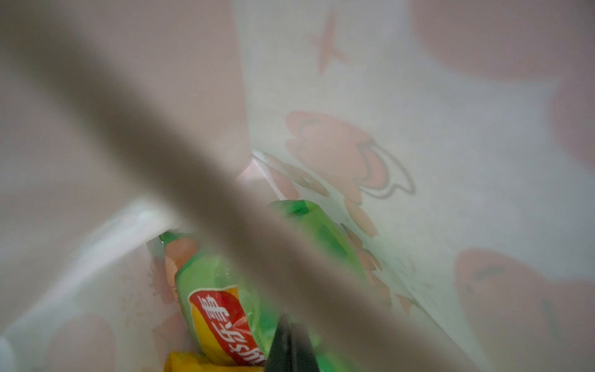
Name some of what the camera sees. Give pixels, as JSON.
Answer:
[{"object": "large glossy green chip packet", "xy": [209, 270]}, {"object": "yellow packet", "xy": [183, 362]}]

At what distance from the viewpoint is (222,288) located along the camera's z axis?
122mm

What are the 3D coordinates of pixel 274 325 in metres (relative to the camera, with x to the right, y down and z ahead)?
(-0.008, 0.061, 0.111)

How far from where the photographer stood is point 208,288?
124mm

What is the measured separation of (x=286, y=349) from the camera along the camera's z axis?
0.066 meters

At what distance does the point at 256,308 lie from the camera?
0.116m

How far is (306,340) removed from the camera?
6.9cm

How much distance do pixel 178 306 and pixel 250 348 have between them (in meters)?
0.058

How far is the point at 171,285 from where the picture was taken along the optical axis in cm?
13.9

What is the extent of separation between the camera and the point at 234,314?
0.120 metres

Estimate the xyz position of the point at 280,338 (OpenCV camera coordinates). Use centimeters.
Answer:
(-0.3, 4.2, 7.0)

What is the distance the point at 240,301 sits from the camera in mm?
119
